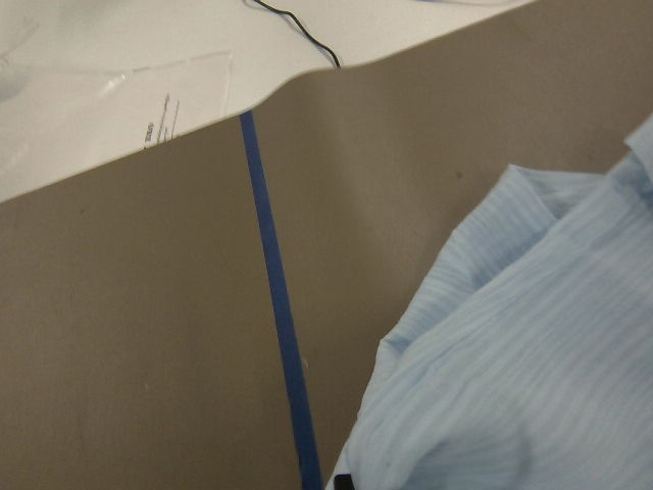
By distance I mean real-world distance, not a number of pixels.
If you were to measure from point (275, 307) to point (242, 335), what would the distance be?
0.079ft

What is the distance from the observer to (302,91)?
346mm

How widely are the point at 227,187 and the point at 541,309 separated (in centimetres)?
20.7

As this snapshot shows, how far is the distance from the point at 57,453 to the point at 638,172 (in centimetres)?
33.9

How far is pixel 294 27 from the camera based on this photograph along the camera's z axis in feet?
1.85

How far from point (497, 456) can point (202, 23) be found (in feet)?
2.00

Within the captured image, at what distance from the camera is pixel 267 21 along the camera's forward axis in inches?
22.96

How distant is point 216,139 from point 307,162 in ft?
0.26

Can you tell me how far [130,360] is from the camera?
275 millimetres

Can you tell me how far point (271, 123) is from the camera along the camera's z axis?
340mm

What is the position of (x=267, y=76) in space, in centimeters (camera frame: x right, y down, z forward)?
(-6.6, -19.3, 53.2)

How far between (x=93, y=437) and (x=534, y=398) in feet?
0.74

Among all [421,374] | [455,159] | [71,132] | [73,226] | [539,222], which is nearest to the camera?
[421,374]

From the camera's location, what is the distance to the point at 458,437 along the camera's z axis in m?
0.20

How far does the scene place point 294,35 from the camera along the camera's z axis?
0.56 m

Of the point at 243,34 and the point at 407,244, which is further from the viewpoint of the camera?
the point at 243,34

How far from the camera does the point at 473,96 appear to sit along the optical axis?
0.31 m

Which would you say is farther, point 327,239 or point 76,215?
point 76,215

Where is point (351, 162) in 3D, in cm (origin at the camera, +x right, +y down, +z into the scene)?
(1.6, -5.5, 30.5)

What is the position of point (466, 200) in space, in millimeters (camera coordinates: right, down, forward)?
(80, -27, 270)

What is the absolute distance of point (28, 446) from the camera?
264 mm

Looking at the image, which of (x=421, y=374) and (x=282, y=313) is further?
(x=282, y=313)

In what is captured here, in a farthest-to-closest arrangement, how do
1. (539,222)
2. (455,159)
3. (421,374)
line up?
1. (455,159)
2. (539,222)
3. (421,374)
